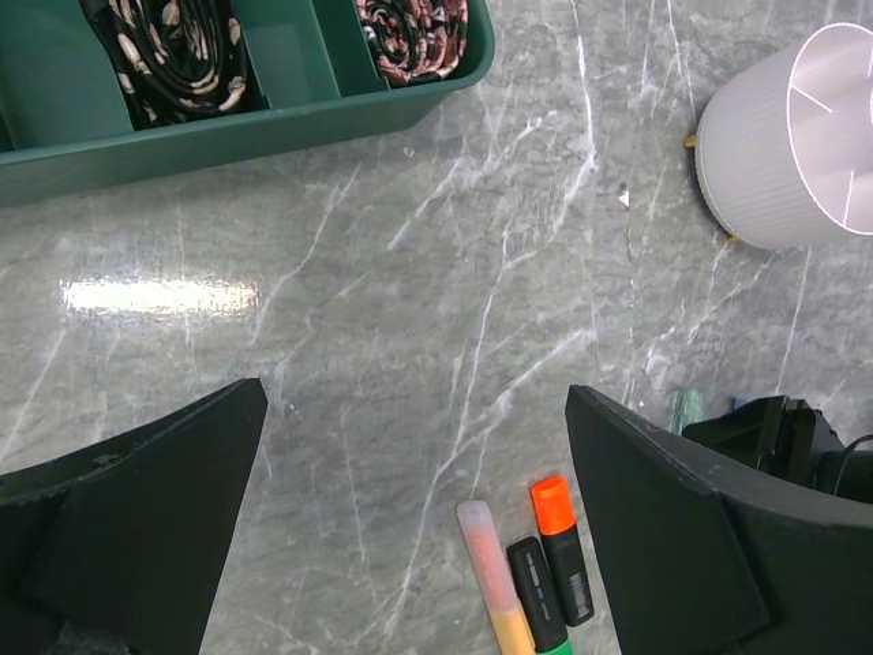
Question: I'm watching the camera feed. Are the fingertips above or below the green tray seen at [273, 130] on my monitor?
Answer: below

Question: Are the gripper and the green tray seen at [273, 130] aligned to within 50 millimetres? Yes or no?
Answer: no

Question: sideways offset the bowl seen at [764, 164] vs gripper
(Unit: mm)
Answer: 233 millimetres to the right

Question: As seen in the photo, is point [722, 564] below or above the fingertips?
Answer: below

